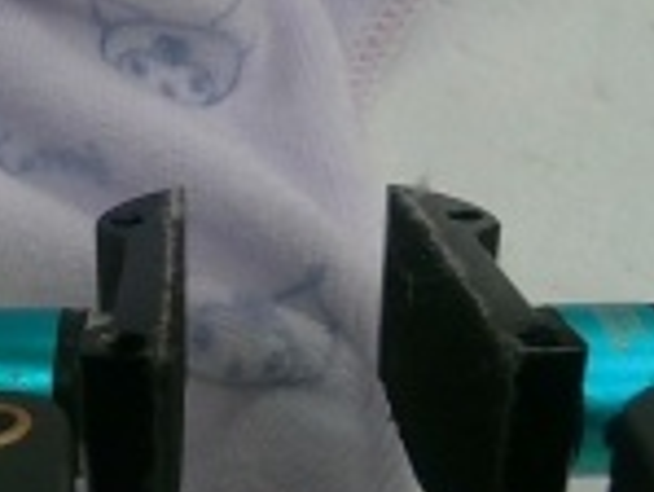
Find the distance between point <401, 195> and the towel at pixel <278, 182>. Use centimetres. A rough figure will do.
Roughly 2 centimetres in a straight line.
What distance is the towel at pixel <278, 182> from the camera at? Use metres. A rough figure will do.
Depth: 0.12 metres.
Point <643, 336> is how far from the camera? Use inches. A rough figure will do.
That's 3 inches.
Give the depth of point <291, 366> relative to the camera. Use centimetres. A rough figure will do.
Around 11 centimetres.
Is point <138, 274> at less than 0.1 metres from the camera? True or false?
true
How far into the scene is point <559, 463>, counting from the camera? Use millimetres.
About 78 millimetres from the camera.
